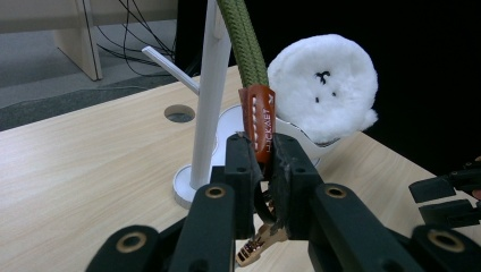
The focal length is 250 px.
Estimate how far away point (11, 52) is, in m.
1.487
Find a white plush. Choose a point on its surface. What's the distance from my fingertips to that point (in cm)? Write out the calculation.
Where the fingertips would meet: at (261, 152), depth ≈ 11.4 cm
White plush: at (325, 101), depth ≈ 30.2 cm
Forward = object depth − fingertip depth = 30.2 − 11.4 = 18.8 cm
Right of the fingertips ≈ 9.4 cm
Down from the fingertips ≈ -5.0 cm
Total distance = √(forward² + right² + down²) = √(18.8² + 9.4² + (-5.0)²) = 21.6 cm
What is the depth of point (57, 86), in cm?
134.2
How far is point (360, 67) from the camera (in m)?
0.306
